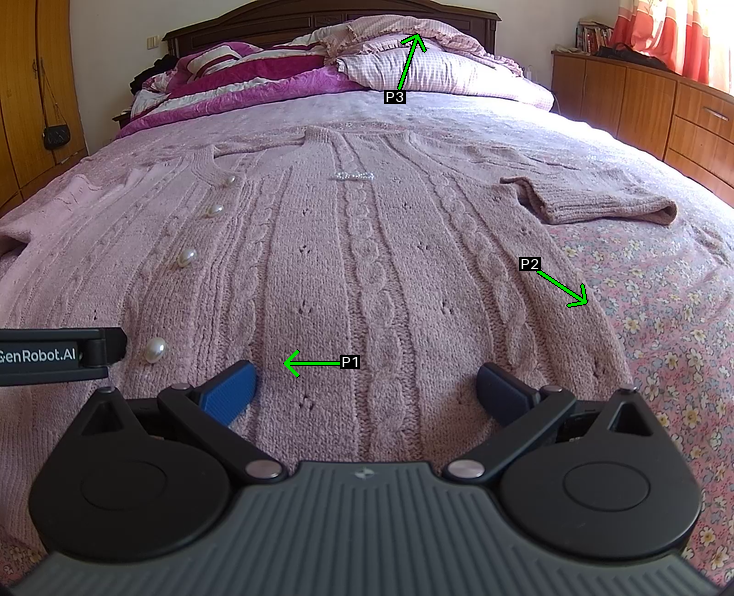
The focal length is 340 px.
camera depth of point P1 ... 146 mm.
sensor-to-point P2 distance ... 156 mm.
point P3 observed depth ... 1144 mm.
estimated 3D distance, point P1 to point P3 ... 1495 mm.
